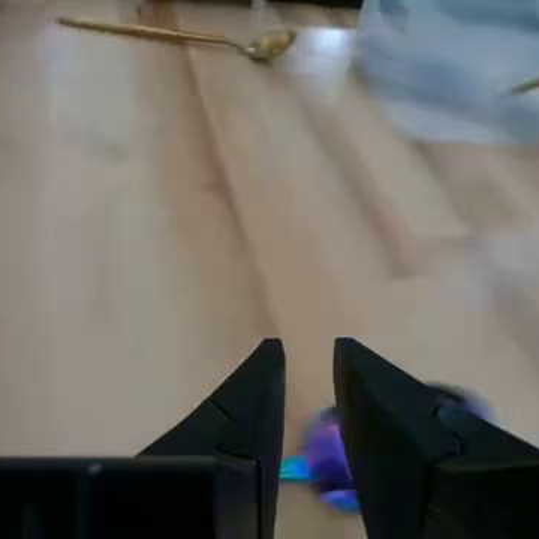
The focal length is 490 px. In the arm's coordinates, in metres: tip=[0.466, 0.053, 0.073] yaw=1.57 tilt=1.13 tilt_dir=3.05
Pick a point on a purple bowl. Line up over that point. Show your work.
Purple bowl: pixel (328, 446)
Spot straight below the gripper: (256, 485)
Gap right in the image ≈ 0.024 m
Gap up in the image ≈ 0.011 m
Image right, in the arm's axes = (cos(yaw), sin(yaw)) = (cos(1.57), sin(1.57)) = (0.001, 1.000)
Image up, in the arm's axes = (-sin(yaw), cos(yaw)) = (-1.000, 0.001)
Move = gap right × image right + gap up × image up = 0.024 × (0.001, 1.000) + 0.011 × (-1.000, 0.001) = (-0.011, 0.024) m
New position = tip + move = (0.466, 0.053) + (-0.011, 0.024) = (0.455, 0.077) m
Length of the move = √((-0.011)² + 0.024²) = 0.026 m
Lined up already (within 0.02 m)? 0.026 ≥ 0.02, so no
